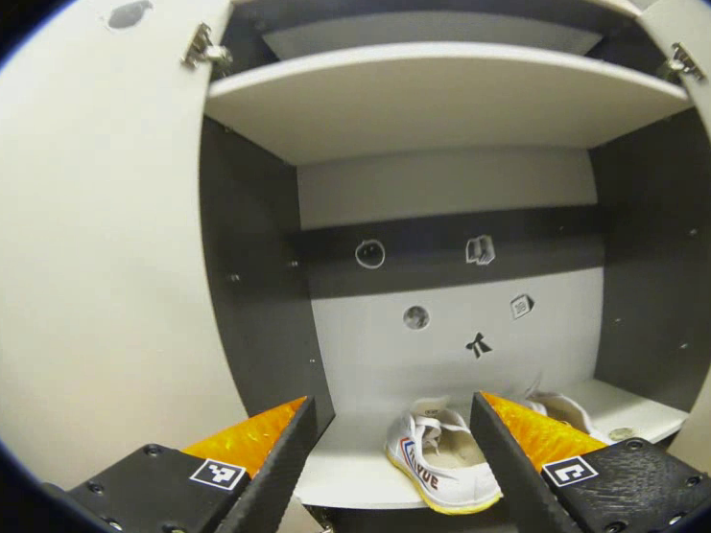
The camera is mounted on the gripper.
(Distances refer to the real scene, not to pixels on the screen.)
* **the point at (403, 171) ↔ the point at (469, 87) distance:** 220 millimetres.
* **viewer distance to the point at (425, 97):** 242 millimetres.
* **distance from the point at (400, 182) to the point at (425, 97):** 199 millimetres.
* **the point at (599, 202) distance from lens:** 374 millimetres.
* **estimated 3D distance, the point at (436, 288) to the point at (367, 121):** 280 millimetres.
